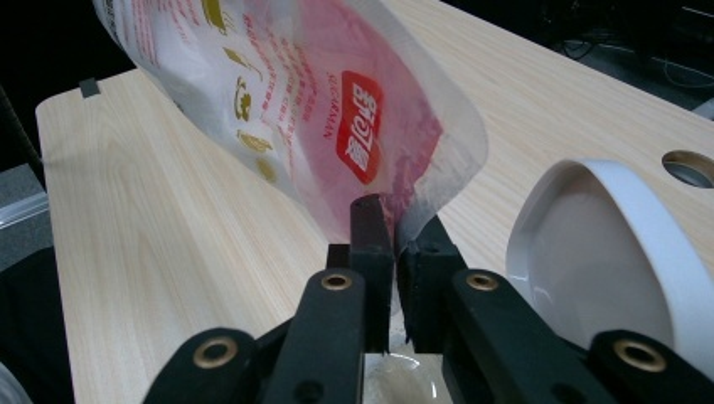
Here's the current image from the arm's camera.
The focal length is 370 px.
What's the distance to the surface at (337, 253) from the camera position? 9.5 cm
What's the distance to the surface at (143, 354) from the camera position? 25.6 cm
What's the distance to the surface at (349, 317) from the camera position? 6.1 cm
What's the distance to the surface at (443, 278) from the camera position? 7.9 cm
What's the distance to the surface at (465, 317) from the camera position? 6.4 cm
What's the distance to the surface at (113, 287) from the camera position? 29.2 cm
